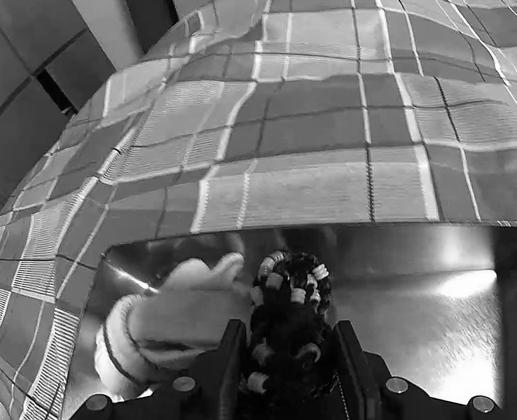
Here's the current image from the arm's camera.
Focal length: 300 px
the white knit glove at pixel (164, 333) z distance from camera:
13.8 cm
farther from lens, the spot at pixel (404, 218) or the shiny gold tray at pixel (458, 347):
the spot at pixel (404, 218)
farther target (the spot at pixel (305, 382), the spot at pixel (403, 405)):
the spot at pixel (305, 382)
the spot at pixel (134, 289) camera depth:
19.7 cm
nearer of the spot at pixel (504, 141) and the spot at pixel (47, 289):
the spot at pixel (504, 141)
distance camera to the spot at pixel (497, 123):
18.7 cm
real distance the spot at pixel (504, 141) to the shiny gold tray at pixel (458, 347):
17.3 cm
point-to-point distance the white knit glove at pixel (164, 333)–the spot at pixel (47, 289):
24.1 cm
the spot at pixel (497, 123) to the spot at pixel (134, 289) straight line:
32.5 cm
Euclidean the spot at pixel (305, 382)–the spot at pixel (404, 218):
12.8 cm
